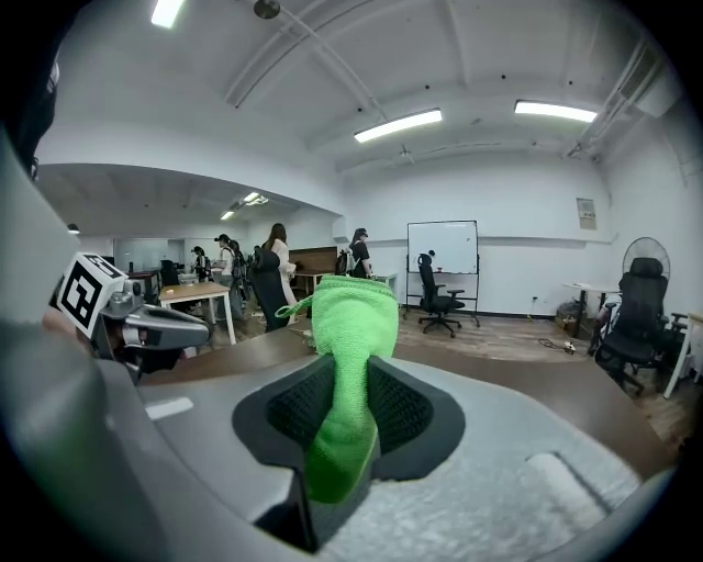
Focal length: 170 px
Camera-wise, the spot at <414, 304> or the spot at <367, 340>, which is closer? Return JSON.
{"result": "spot at <367, 340>"}
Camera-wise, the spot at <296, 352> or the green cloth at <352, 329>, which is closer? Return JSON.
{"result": "green cloth at <352, 329>"}
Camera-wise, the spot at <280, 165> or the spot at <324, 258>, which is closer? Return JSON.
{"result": "spot at <280, 165>"}
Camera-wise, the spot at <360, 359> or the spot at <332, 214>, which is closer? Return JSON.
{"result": "spot at <360, 359>"}
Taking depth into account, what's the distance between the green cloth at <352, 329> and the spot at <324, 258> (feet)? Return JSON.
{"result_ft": 14.4}
